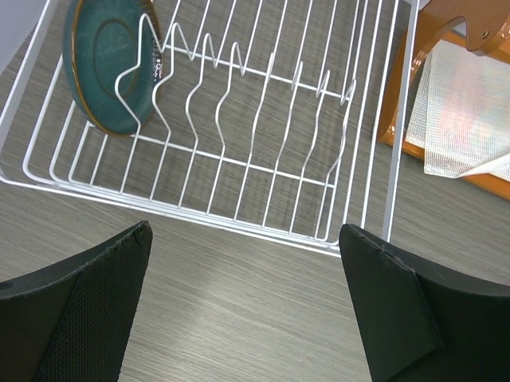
Do you know how far the fingertips are from the dark teal plate seen at <107, 64>? (Unit: inches) Reply in plain English. Around 9 in to the dark teal plate seen at <107, 64>.
